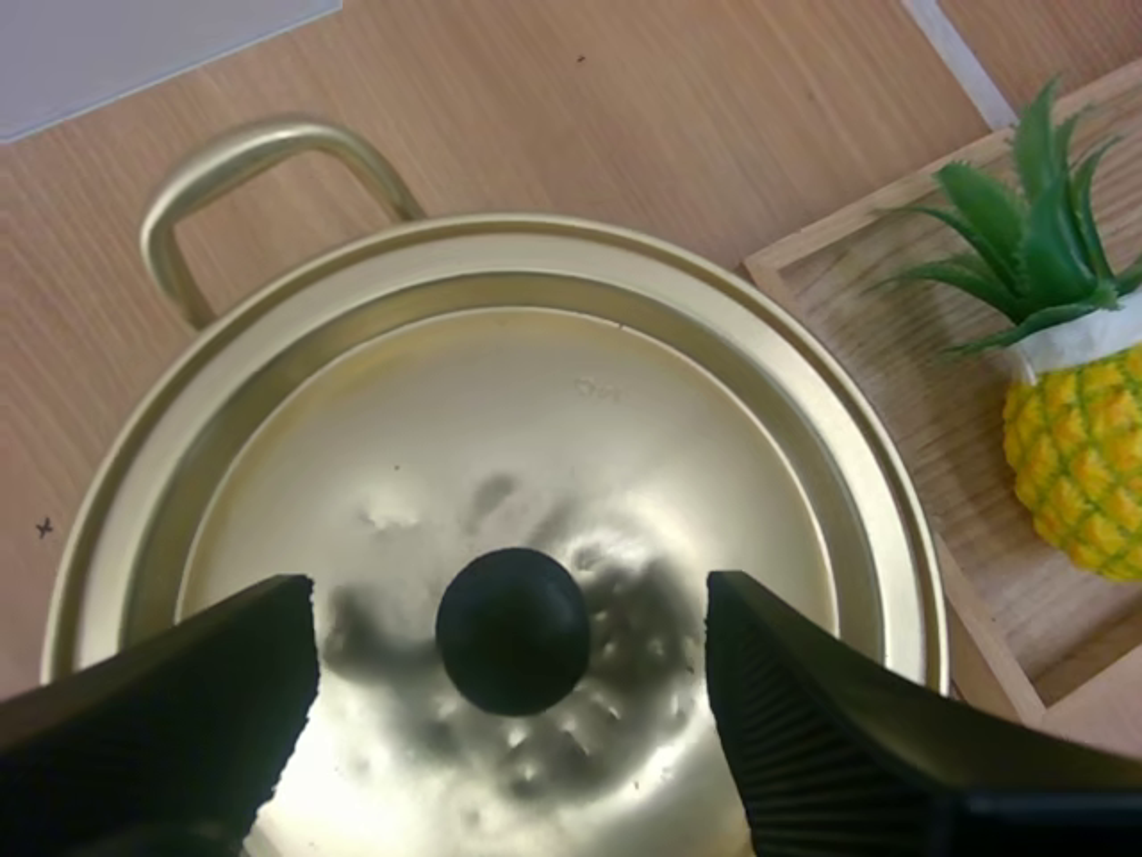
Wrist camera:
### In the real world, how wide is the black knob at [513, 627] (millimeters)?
Approx. 28 millimeters

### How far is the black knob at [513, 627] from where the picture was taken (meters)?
Approx. 0.124 meters

